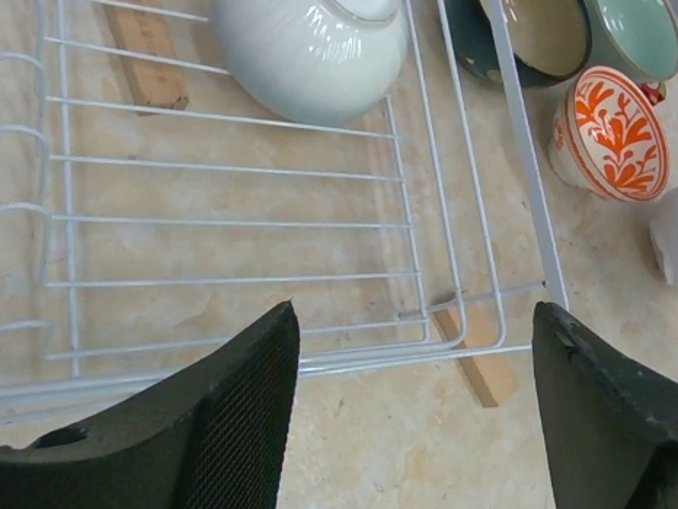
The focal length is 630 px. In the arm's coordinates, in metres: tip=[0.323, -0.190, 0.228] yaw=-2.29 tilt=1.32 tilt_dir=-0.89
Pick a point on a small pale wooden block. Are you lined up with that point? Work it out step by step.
Small pale wooden block: at (137, 26)
Where the gripper would land if it went straight down: (185, 413)
Gap right in the image ≈ -0.061 m
Gap up in the image ≈ 0.195 m
Image right, in the arm's axes = (cos(yaw), sin(yaw)) = (cos(-2.29), sin(-2.29)) = (-0.659, -0.752)
Image up, in the arm's axes = (-sin(yaw), cos(yaw)) = (0.752, -0.659)
Move = gap right × image right + gap up × image up = -0.061 × (-0.659, -0.752) + 0.195 × (0.752, -0.659) = (0.187, -0.083) m
Target = tip + move = (0.323, -0.190) + (0.187, -0.083) = (0.510, -0.273) m
Distance to move = √(0.187² + (-0.083)²) = 0.205 m
Lined up (within 0.02 m)? 0.205 ≥ 0.02, so no
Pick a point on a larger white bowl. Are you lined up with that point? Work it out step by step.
Larger white bowl: at (309, 18)
Where the gripper would land if it went straight down: (185, 413)
Gap right in the image ≈ 0.013 m
Gap up in the image ≈ 0.191 m
Image right, in the arm's axes = (cos(yaw), sin(yaw)) = (cos(-2.29), sin(-2.29)) = (-0.659, -0.752)
Image up, in the arm's axes = (-sin(yaw), cos(yaw)) = (0.752, -0.659)
Move = gap right × image right + gap up × image up = 0.013 × (-0.659, -0.752) + 0.191 × (0.752, -0.659) = (0.135, -0.136) m
Target = tip + move = (0.323, -0.190) + (0.135, -0.136) = (0.458, -0.326) m
Distance to move = √(0.135² + (-0.136)²) = 0.192 m
Lined up (within 0.02 m)? 0.192 ≥ 0.02, so no
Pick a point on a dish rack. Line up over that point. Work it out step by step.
Dish rack: at (48, 230)
Where the gripper would land if it went straight down: (185, 413)
Gap right in the image ≈ -0.077 m
Gap up in the image ≈ 0.076 m
Image right, in the arm's axes = (cos(yaw), sin(yaw)) = (cos(-2.29), sin(-2.29)) = (-0.659, -0.752)
Image up, in the arm's axes = (-sin(yaw), cos(yaw)) = (0.752, -0.659)
Move = gap right × image right + gap up × image up = -0.077 × (-0.659, -0.752) + 0.076 × (0.752, -0.659) = (0.108, 0.008) m
Target = tip + move = (0.323, -0.190) + (0.108, 0.008) = (0.431, -0.182) m
Distance to move = √(0.108² + 0.008²) = 0.108 m
Lined up before moving (within 0.02 m)? 0.108 ≥ 0.02, so no
